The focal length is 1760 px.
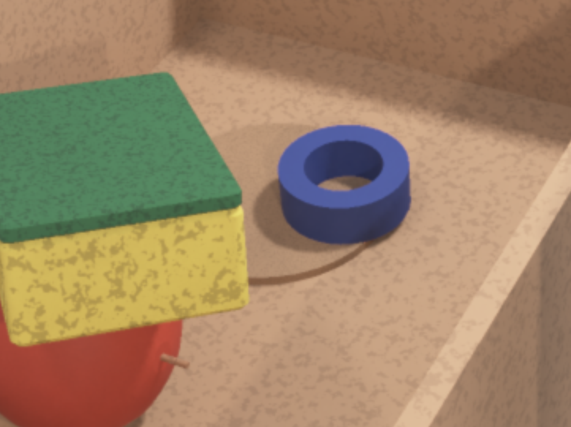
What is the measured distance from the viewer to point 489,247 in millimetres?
693

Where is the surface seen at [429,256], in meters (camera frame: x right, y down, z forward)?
(0.057, 0.017, 0.692)

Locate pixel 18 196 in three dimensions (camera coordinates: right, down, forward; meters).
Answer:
(-0.080, -0.005, 0.531)

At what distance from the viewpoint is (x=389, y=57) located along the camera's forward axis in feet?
2.593

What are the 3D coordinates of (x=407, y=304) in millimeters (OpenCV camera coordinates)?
(46, 35, 673)

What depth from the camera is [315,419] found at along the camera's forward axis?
2.073ft

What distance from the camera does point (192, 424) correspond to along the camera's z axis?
635 mm

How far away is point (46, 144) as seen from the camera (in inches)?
22.35

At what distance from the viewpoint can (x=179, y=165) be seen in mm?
547

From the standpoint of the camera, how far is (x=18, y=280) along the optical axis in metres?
0.520

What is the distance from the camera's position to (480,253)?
27.21 inches

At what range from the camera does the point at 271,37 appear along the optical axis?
815mm
